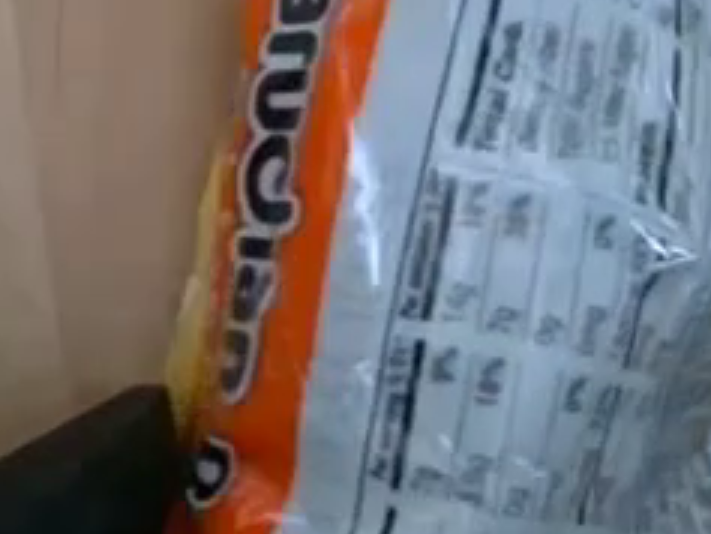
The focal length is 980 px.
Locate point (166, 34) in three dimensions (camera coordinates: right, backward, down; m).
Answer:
(-0.021, -0.112, -0.027)

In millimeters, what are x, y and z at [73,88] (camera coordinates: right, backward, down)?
(-31, -108, -20)

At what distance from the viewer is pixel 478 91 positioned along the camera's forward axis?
90 mm

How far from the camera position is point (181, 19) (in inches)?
4.45

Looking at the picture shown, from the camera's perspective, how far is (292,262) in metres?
0.087

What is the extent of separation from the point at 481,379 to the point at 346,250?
0.017 meters

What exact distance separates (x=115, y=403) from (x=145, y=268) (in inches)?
0.69

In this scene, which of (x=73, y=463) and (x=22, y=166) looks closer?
(x=73, y=463)

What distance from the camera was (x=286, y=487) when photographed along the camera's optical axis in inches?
3.43

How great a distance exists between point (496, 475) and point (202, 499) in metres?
0.027

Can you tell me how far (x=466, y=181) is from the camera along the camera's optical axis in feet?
0.290

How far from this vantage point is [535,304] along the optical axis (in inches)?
3.53

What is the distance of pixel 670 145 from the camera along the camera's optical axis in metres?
0.097

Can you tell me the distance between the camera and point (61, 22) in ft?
0.354

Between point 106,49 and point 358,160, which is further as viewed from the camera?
point 106,49

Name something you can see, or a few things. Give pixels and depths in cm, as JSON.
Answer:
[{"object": "orange-and-white packet", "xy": [598, 382], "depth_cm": 9.3}]

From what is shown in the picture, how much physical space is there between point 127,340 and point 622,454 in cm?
5.5
